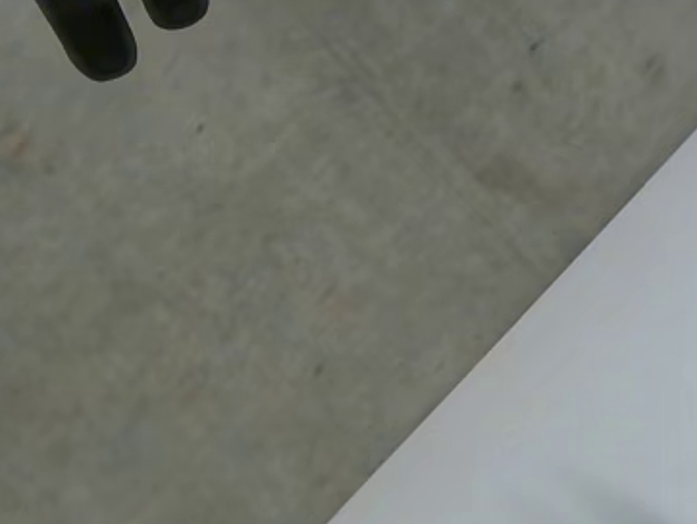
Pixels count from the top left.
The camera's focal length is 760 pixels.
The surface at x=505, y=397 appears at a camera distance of 57.5 centimeters.
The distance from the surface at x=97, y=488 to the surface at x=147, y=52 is 36.1 centimeters.
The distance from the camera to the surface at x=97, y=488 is 64.1 centimeters.
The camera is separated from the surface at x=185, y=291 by 64.4 centimeters.
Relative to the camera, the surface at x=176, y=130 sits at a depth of 63.7 centimeters.
